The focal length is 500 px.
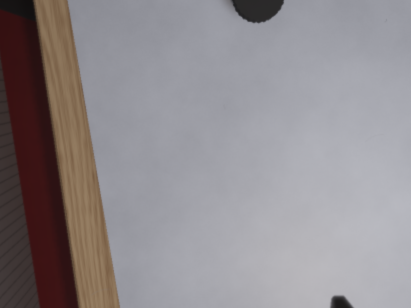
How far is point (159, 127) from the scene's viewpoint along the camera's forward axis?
372mm

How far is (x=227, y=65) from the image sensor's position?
14.42 inches

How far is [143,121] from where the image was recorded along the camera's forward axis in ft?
1.22

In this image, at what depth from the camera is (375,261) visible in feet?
1.28

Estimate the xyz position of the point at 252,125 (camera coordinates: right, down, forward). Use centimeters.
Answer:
(3.5, -2.1, 37.3)

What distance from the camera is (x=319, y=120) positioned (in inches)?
14.68

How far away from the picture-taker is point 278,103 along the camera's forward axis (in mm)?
371

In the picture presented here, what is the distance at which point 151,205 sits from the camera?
38.1cm

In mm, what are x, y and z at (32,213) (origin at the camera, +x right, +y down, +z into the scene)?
(-424, 145, 1260)

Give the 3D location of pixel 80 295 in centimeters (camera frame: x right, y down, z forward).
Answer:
(-9.6, 10.8, 39.4)

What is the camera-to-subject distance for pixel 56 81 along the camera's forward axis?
0.37 metres

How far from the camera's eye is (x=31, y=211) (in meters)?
1.26
